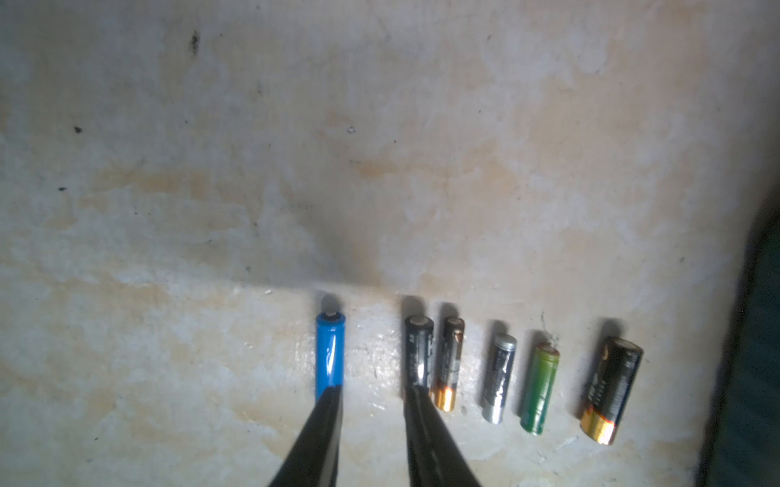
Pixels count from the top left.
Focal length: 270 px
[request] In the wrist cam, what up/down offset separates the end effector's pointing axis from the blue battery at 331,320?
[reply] 3 mm up
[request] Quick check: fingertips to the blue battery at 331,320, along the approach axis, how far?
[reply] 34 mm
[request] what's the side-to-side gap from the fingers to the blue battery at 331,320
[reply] 22 mm left
